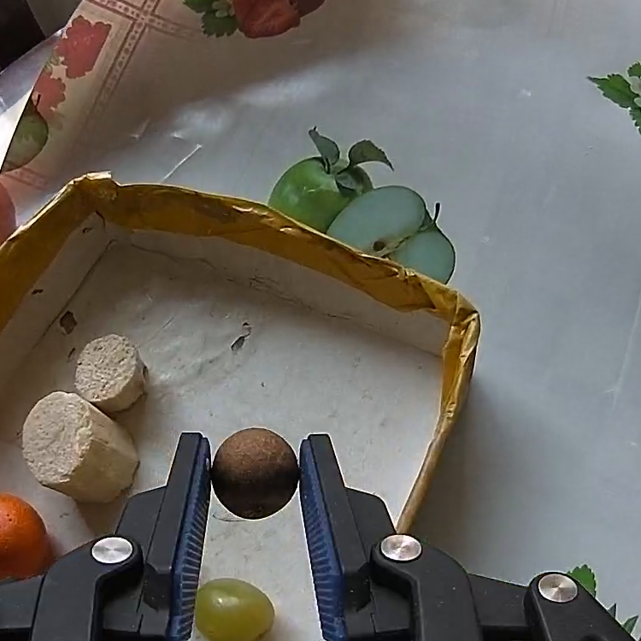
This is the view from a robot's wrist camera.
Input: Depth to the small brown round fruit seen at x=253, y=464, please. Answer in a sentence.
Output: Its depth is about 12 centimetres.
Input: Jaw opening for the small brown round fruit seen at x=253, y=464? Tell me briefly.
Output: 2 centimetres wide.
